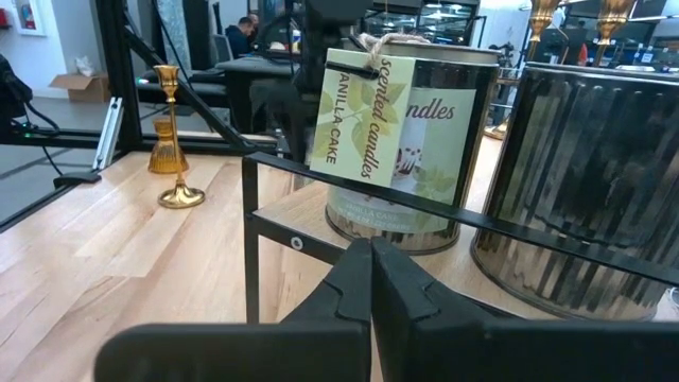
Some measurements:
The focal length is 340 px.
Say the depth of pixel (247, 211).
19.2 centimeters.
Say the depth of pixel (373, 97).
13.2 centimeters.
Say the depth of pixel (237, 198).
54.6 centimeters.
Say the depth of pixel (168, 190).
53.8 centimeters.
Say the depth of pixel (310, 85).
37.9 centimeters.
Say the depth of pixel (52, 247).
39.1 centimeters.
